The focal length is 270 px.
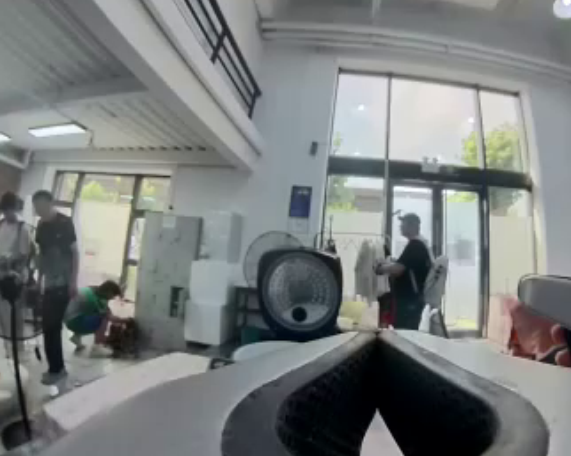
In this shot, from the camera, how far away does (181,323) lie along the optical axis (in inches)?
136.76

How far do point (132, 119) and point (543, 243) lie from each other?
6.138m

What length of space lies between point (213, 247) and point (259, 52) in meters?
3.213

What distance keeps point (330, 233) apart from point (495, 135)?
334.2cm

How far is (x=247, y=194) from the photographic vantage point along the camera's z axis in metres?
3.951

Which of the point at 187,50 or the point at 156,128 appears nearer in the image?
the point at 187,50

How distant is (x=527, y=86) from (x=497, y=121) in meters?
0.984

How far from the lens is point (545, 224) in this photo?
2.881 m

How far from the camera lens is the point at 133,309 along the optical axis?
365.8 cm

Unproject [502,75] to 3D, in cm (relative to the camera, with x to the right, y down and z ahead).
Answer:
(367.3, -273.4, 323.3)

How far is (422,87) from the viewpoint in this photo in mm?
3863

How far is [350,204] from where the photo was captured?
3.883 meters

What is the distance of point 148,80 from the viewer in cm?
194.6

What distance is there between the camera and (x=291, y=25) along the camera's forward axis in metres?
3.726

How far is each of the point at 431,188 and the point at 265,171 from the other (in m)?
2.548

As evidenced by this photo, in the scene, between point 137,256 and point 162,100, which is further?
point 137,256

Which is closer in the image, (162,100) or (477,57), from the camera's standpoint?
(162,100)

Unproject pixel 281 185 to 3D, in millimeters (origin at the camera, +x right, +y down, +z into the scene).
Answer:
(-75, -601, 3865)

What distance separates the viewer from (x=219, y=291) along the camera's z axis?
336.8 centimetres

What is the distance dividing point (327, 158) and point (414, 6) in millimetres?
3308

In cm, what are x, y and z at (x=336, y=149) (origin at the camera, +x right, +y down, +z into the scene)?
(74.6, -121.1, 400.9)
